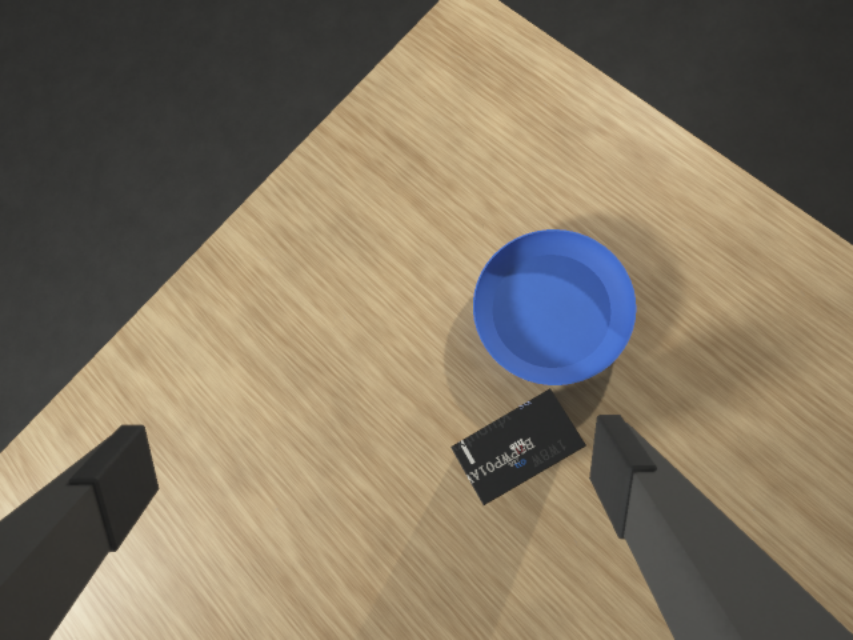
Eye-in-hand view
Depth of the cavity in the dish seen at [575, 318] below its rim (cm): 2
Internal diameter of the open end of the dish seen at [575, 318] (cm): 11
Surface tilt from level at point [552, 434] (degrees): 0
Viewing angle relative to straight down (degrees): 14
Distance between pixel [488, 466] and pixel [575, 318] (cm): 14
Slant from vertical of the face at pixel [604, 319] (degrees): 88
